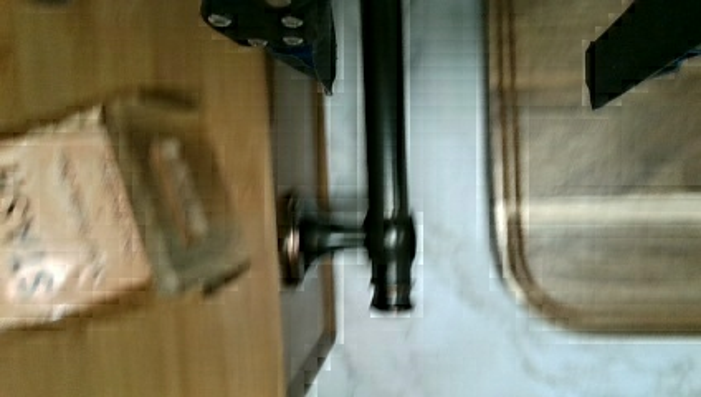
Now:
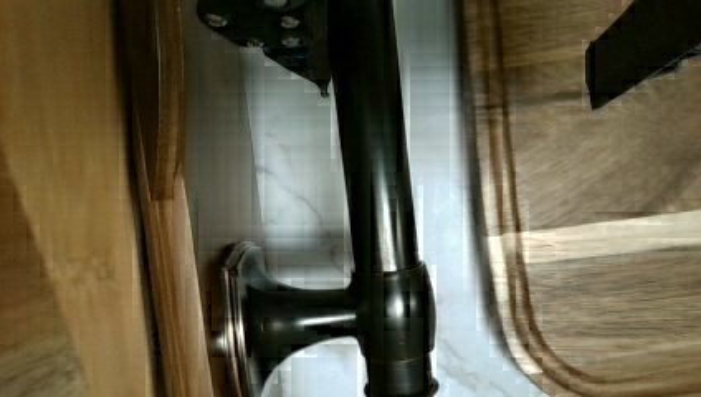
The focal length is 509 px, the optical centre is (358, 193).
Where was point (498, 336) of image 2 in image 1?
[498, 272]
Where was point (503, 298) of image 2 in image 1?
[503, 245]
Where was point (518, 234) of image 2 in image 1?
[518, 200]
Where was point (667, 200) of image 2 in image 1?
[636, 186]
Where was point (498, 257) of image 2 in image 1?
[501, 216]
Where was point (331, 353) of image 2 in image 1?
hidden
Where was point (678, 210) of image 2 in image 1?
[644, 194]
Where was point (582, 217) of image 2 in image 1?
[569, 192]
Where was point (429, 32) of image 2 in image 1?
[466, 50]
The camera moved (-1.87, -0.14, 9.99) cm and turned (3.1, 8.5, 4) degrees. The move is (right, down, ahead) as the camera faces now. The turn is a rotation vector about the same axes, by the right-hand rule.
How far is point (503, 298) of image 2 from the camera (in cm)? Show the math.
Match in image 1: (503, 245)
Lens distortion: small
Without the rotation = (503, 245) rotated by (-3.1, -8.5, -4) degrees = (429, 264)
Parallax in x = 429 − 503 = -74 px
Pixels from centre = 429 − 358 = 71 px
Depth = (focal length × move right − pixels from centre × move ahead) ÷ parallax = (509 × (-1.87) − 71 × 9.99) ÷ (-74) = (-951.83 − 709.29) ÷ (-74) = -1661.12 ÷ (-74) = 22.4 cm
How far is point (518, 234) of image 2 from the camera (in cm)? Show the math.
Match in image 1: (518, 200)
Lens distortion: small
Without the rotation = (518, 200) rotated by (-3.1, -8.5, -4) degrees = (439, 219)
Parallax in x = 439 − 518 = -79 px
Pixels from centre = 439 − 358 = 81 px
Depth = (focal length × move right − pixels from centre × move ahead) ÷ parallax = (509 × (-1.87) − 81 × 9.99) ÷ (-79) = (-951.83 − 809.19) ÷ (-79) = -1761.02 ÷ (-79) = 22.3 cm
